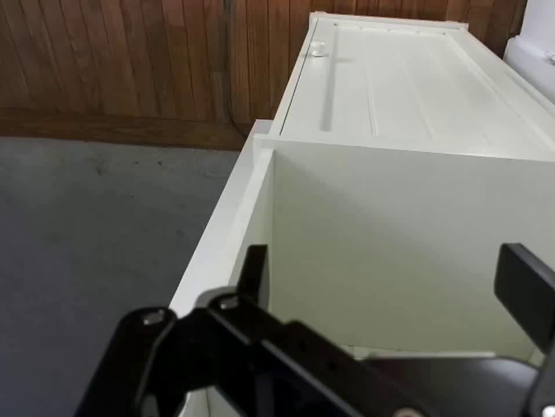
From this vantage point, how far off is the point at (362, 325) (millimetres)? About 550mm from the camera.
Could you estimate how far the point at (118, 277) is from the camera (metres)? Depth: 1.724m.
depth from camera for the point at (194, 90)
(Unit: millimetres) About 1311mm.
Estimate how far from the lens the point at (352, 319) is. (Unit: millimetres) The depth is 546mm.
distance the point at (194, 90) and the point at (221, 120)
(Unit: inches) Roughly 4.6in in a straight line.
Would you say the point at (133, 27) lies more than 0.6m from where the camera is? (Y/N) Y
